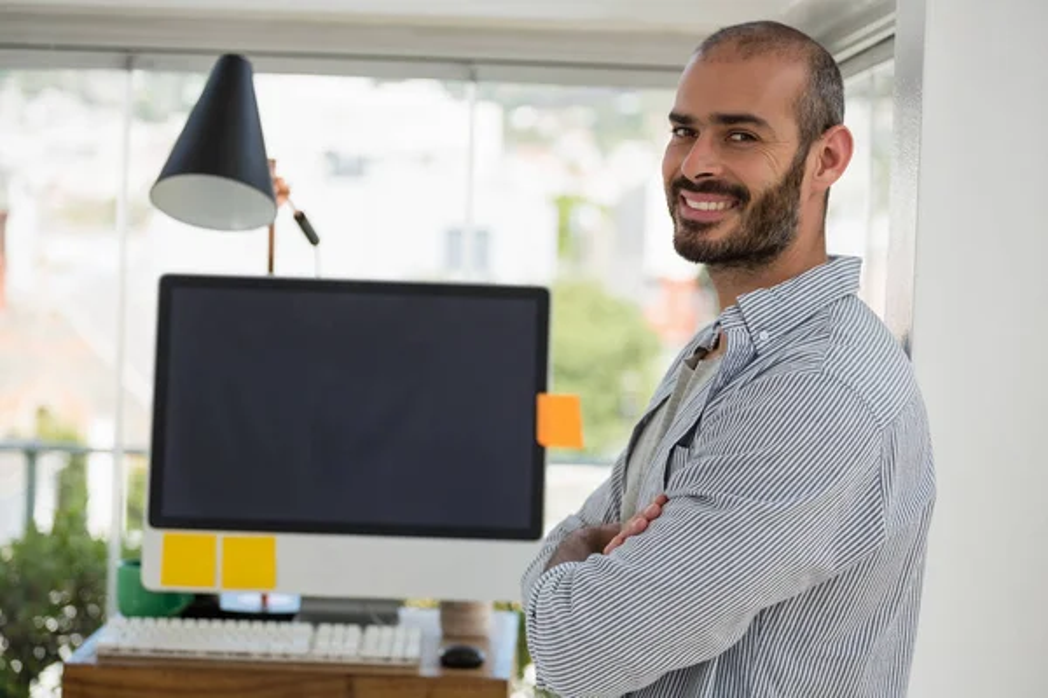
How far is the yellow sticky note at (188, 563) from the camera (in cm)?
237.1
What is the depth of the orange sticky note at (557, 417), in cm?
232.2
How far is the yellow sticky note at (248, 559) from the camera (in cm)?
236.5
